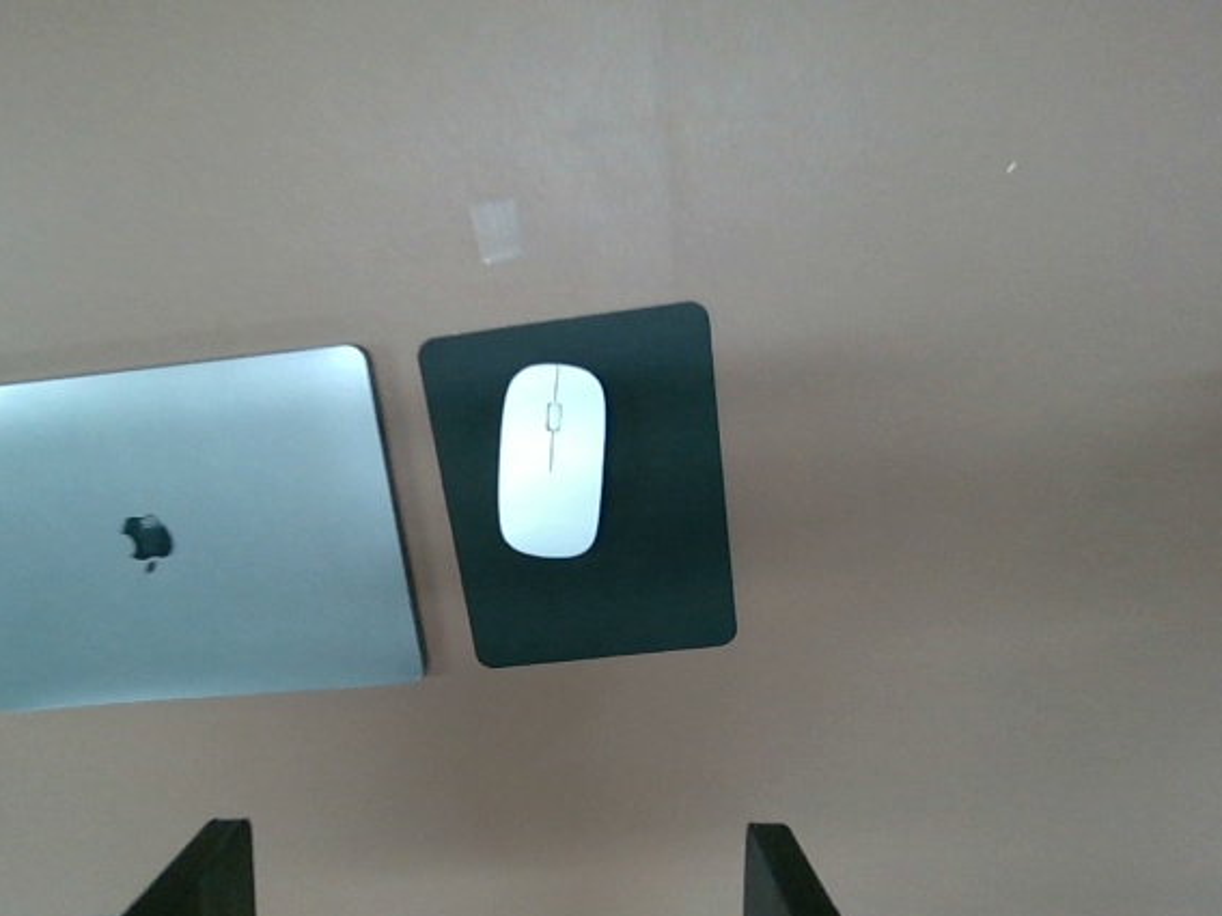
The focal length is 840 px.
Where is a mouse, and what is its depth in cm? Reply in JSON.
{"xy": [554, 399], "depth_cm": 45.8}
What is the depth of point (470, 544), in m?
0.502
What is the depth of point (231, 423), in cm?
48.0
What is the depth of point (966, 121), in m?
0.414
